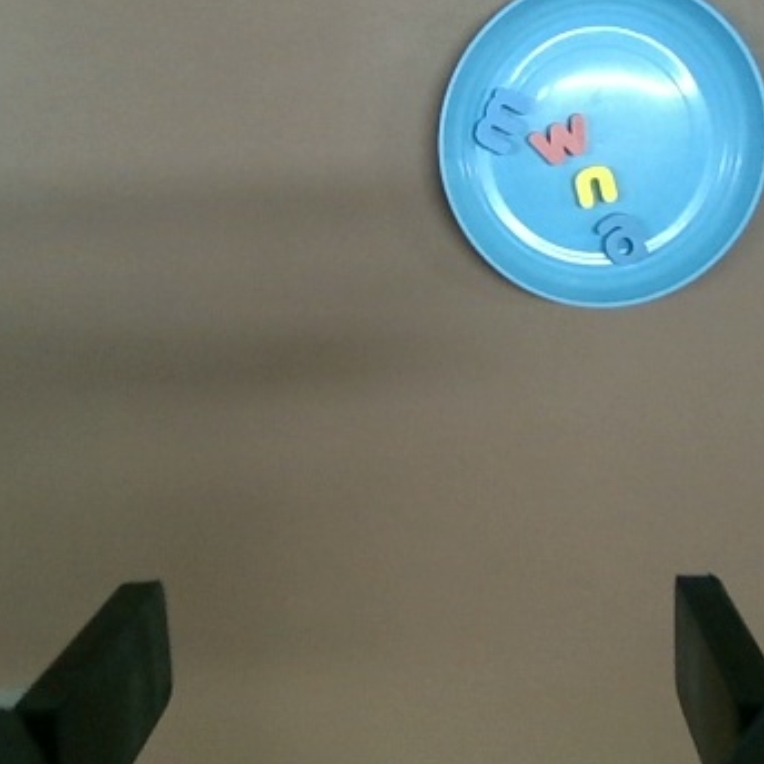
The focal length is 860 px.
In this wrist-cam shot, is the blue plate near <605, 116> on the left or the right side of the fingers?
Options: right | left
right
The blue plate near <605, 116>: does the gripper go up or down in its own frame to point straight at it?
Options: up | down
up
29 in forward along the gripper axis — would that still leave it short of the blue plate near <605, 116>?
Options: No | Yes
No
